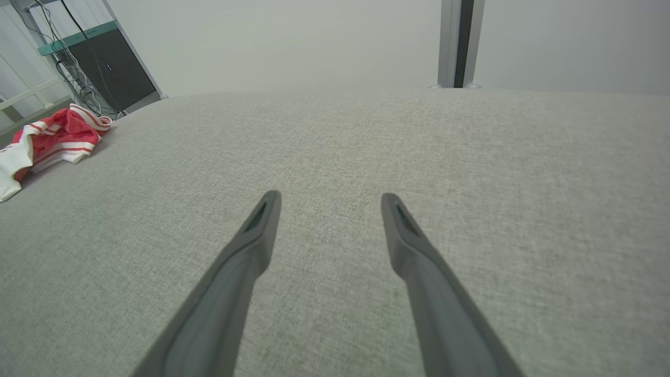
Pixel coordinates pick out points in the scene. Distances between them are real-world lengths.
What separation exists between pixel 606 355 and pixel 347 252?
110mm

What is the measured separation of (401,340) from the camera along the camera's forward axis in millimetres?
104

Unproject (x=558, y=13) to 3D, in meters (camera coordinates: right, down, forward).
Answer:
(0.373, -0.285, 0.403)

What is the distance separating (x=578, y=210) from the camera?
0.132 m

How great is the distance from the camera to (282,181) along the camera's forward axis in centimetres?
19.9

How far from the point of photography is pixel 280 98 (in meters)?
0.372

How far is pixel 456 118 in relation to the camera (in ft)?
0.741

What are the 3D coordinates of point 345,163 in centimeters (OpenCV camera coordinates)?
(0.9, -1.7, 20.1)

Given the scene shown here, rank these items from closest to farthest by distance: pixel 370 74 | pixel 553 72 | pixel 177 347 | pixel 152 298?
pixel 177 347 < pixel 152 298 < pixel 553 72 < pixel 370 74

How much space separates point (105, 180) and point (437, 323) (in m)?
0.341

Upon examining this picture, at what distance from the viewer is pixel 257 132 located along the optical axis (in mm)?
277

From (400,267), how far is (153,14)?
102.5 cm

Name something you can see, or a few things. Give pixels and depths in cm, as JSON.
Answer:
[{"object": "garment", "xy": [49, 138], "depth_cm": 34.0}]

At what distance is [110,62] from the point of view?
1.470 meters

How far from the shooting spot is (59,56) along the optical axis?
129.5cm

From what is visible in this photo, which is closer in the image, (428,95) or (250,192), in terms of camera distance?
(250,192)

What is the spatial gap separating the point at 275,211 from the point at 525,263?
11.6cm
